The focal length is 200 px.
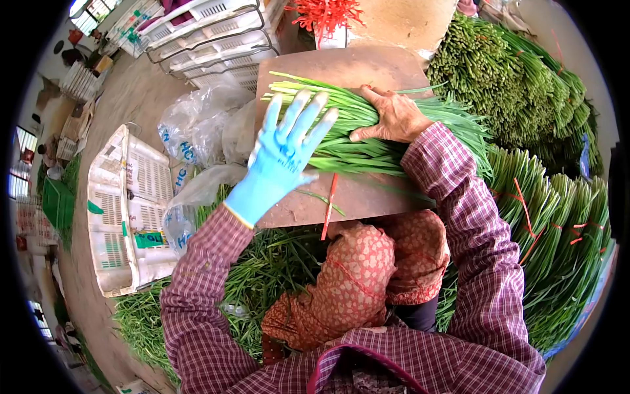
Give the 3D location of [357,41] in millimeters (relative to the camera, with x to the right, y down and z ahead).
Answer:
(116, -439, 456)

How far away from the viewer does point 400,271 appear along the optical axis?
0.363 metres

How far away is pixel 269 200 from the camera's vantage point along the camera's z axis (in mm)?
278

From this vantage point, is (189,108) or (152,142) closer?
(189,108)

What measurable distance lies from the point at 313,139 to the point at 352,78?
0.267 metres

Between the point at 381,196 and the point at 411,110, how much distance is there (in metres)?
0.162

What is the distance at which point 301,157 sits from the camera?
0.879ft

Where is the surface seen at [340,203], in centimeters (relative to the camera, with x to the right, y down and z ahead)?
(4.2, 1.9, 35.9)

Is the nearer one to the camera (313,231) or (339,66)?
(339,66)

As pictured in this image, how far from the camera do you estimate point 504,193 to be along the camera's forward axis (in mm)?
357

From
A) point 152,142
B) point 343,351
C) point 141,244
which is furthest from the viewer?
point 152,142

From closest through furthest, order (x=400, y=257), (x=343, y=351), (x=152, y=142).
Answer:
(x=343, y=351) < (x=400, y=257) < (x=152, y=142)

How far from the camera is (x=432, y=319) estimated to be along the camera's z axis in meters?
0.348

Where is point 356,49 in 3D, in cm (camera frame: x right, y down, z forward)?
(10.5, -37.7, 42.7)

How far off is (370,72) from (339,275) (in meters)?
0.445

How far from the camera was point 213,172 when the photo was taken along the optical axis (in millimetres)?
585

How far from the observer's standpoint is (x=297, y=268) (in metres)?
0.589

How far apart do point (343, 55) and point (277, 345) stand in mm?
777

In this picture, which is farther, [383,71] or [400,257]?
[383,71]

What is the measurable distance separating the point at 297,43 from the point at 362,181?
93.6 centimetres

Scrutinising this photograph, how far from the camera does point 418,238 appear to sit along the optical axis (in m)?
0.345

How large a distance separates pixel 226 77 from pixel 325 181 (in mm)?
652

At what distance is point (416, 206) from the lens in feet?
1.161
